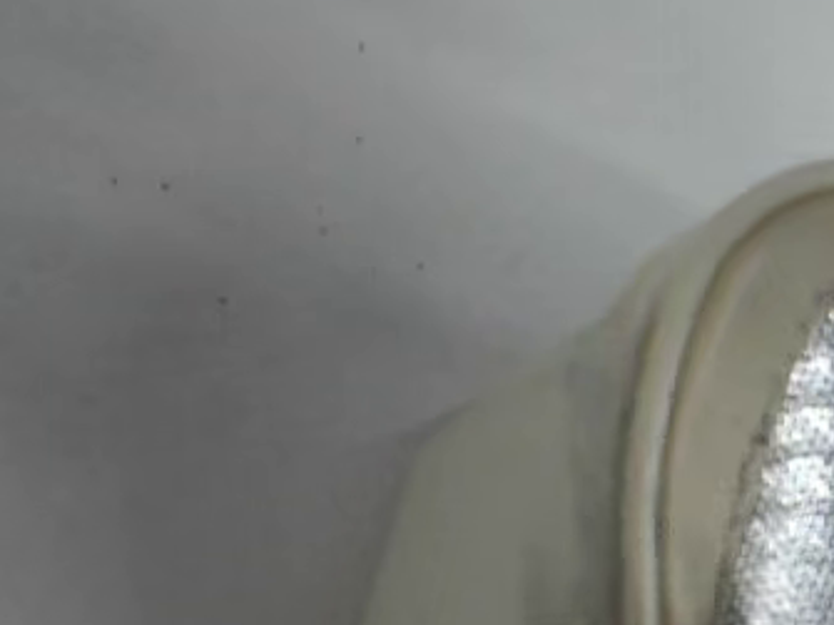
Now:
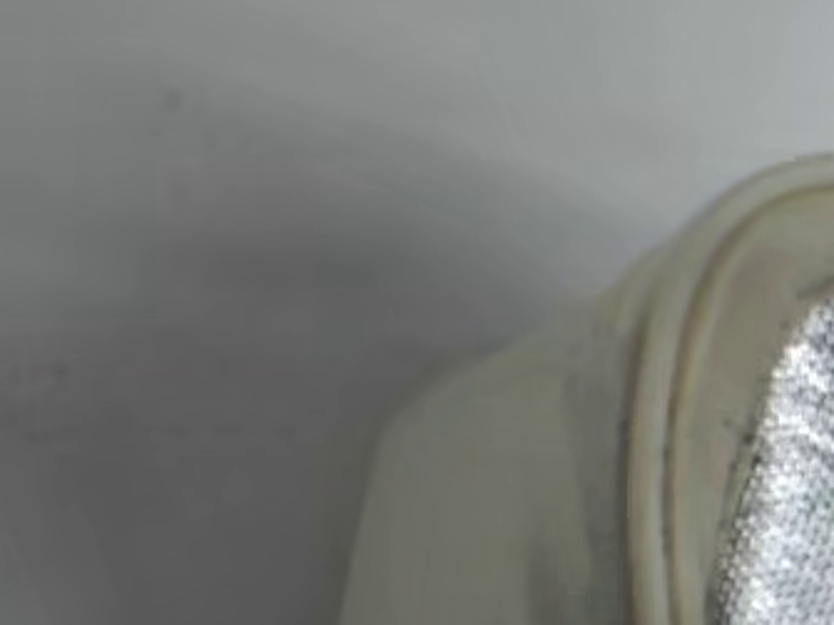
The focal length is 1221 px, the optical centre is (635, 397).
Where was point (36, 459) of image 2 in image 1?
[270, 345]
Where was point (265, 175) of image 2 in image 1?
[535, 107]
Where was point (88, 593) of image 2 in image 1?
[297, 491]
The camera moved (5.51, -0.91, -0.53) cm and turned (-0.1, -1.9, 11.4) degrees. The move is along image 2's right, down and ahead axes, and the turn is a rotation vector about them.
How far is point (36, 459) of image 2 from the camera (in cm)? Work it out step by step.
Match in image 1: (270, 345)
Lens distortion: small
Without the rotation = (270, 345) rotated by (0.1, 1.9, -11.4) degrees = (310, 412)
Disparity in x = 310 - 36 = 274 px
Pixels from centre = 310 - 635 = -325 px
Depth = (focal length · move right - pixels from centre · move ahead) / disparity = (1221 · 5.51 - (-325) · (-0.53)) / 274 = (6727.71 - 172.25) / 274 = 6555.46 / 274 = 23.9 cm
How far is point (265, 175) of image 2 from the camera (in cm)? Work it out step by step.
Match in image 1: (535, 107)
Lens distortion: small
Without the rotation = (535, 107) rotated by (0.1, 1.9, -11.4) degrees = (520, 127)
Disparity in x = 520 - 265 = 255 px
Pixels from centre = 520 - 635 = -115 px
Depth = (focal length · move right - pixels from centre · move ahead) / disparity = (1221 · 5.51 - (-115) · (-0.53)) / 255 = (6727.71 - 60.95) / 255 = 6666.76 / 255 = 26.1 cm
